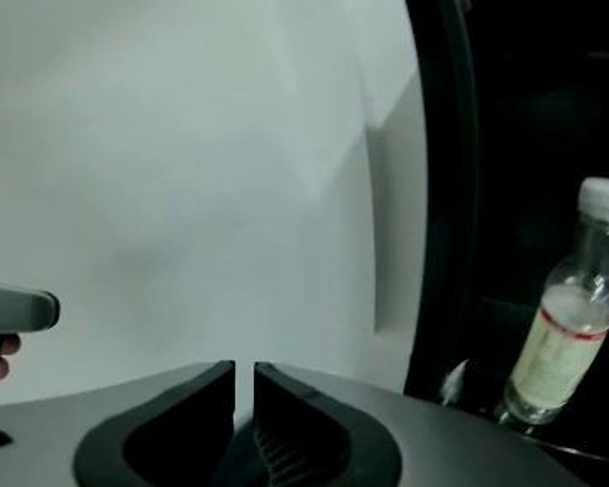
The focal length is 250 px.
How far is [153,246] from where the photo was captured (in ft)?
1.129

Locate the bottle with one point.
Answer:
[567, 308]

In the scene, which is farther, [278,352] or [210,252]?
[278,352]

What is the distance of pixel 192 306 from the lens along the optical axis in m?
0.406

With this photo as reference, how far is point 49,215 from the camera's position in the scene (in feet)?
0.734

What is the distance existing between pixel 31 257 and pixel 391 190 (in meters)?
0.639

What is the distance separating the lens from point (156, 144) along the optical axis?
12.85 inches

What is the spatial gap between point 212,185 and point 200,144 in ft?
0.236

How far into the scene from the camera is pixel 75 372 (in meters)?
0.259

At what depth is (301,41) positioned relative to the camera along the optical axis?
454 mm

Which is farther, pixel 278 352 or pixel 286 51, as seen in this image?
pixel 278 352

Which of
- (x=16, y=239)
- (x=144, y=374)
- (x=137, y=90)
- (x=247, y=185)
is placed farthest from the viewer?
(x=247, y=185)

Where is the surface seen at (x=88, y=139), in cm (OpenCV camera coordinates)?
(-28.0, -14.3, 24.8)

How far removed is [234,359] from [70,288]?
13.57 inches

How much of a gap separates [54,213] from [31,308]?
239mm

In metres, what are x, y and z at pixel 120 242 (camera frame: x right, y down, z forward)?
(-0.262, -0.001, 0.306)

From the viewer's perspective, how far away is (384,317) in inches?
25.28

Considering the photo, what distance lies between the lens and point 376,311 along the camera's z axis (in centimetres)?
60.4
